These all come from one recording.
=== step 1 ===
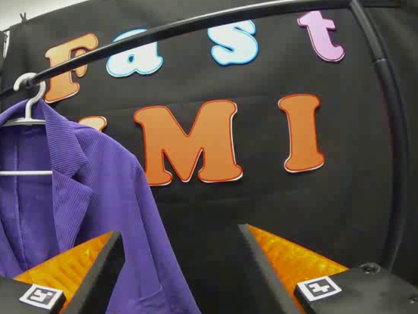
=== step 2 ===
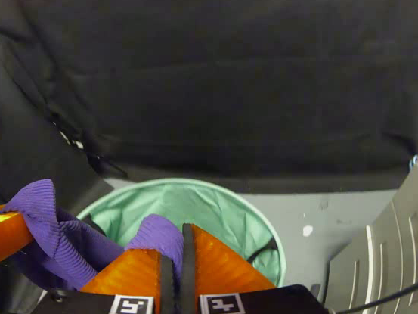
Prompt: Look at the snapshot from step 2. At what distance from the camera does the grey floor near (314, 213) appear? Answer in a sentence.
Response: The camera is 40.3 inches from the grey floor near (314, 213).

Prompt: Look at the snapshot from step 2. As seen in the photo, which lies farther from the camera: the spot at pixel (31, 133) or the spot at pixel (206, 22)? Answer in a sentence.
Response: The spot at pixel (31, 133) sits farther back.

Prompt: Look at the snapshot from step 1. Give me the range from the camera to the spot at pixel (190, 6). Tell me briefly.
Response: 35.8 inches or so.

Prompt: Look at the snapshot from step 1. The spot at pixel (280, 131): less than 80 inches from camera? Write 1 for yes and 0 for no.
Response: 1

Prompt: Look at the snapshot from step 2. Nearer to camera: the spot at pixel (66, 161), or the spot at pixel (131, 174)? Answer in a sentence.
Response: The spot at pixel (66, 161) is closest.

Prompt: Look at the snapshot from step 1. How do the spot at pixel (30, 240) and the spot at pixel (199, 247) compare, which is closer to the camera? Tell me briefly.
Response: Looks like the spot at pixel (30, 240).

